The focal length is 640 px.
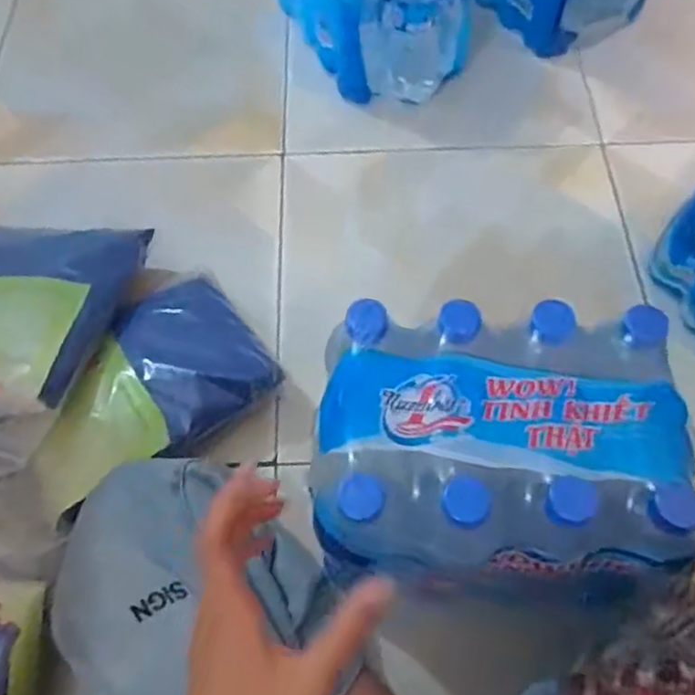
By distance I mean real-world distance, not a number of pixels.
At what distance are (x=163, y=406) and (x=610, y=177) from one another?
0.573 metres

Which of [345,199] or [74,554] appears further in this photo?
[345,199]

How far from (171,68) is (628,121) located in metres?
0.673

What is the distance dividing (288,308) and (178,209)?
19.2cm

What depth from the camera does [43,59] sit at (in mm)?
911

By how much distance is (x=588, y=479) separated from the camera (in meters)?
0.385

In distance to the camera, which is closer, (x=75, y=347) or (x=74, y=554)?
(x=74, y=554)

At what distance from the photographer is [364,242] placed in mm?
738

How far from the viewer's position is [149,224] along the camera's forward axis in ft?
2.460

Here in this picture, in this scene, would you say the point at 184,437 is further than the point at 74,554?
Yes

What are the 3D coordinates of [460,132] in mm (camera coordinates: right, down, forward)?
(138, -260, 781)

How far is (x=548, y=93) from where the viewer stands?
32.06 inches

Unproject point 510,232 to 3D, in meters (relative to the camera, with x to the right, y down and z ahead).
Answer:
(0.187, -0.132, 0.736)

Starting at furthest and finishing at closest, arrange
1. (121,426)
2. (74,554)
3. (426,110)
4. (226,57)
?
1. (226,57)
2. (426,110)
3. (121,426)
4. (74,554)

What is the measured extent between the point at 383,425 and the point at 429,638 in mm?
232

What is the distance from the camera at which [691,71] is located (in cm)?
82.0

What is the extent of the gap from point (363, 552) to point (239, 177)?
1.726ft

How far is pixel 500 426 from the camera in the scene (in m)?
0.404

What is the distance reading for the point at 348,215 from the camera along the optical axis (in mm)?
750

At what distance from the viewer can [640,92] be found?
852mm

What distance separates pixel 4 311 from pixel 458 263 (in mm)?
461

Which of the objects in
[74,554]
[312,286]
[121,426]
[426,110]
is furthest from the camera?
[426,110]

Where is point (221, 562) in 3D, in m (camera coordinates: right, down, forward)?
(-0.058, 0.099, 0.298)
